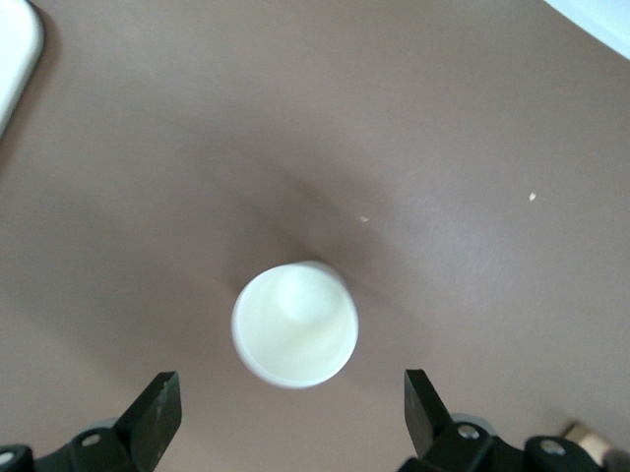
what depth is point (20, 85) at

321 mm

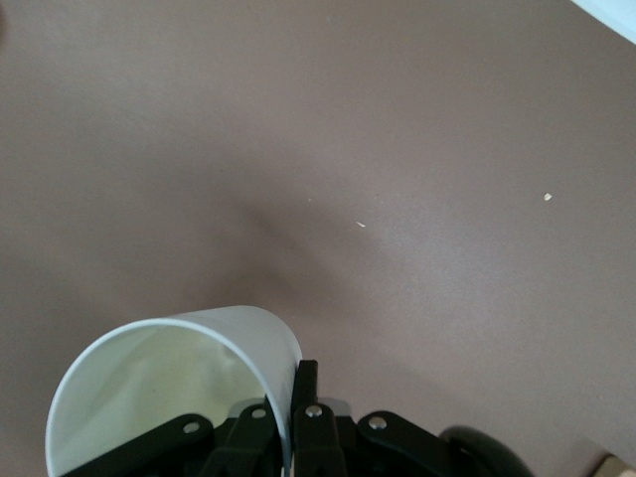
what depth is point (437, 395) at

264 mm

